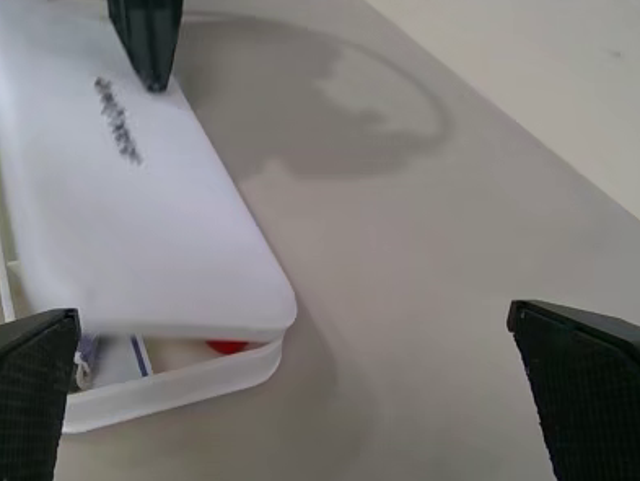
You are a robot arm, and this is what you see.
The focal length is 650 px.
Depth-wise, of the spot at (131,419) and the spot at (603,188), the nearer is the spot at (131,419).
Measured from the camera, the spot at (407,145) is 13.2 inches away.
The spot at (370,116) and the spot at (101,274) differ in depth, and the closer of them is the spot at (101,274).
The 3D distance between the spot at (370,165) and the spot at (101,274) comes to 6.9 inches.
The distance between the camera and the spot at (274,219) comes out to 10.9 inches.
